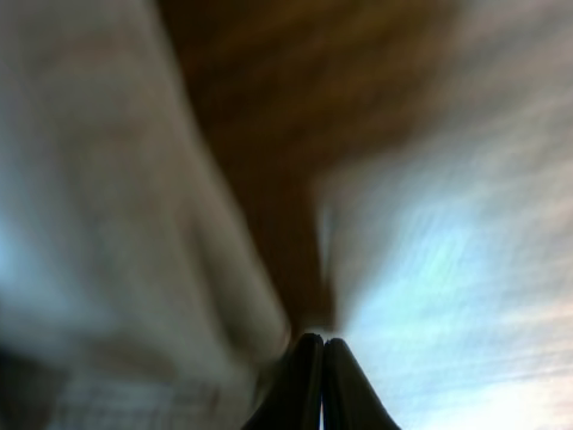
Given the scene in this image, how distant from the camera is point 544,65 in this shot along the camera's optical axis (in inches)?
2.45

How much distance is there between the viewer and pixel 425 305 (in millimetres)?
93

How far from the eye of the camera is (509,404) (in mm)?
109

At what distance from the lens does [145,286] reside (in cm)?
9.5

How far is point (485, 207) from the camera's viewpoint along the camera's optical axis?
0.077 m

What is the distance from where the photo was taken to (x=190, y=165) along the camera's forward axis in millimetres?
80

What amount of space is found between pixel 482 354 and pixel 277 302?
0.057m

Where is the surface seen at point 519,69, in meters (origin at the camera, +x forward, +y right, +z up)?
(0.063, 0.040, 0.025)

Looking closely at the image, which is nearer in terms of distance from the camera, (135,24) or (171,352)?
(135,24)

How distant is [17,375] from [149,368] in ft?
0.133

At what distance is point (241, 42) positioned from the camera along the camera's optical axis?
6.8 centimetres

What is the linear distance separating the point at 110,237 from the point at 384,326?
6.9 centimetres

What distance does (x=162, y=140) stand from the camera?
0.256 ft

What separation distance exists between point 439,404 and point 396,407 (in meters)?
0.013

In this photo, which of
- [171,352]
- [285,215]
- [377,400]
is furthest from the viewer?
[171,352]

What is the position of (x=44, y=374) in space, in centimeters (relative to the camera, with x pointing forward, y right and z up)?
(11.7, -6.9, -4.6)

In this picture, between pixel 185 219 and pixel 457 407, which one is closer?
pixel 185 219

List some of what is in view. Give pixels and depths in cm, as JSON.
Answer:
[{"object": "beige cloth", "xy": [98, 240], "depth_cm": 9.0}]
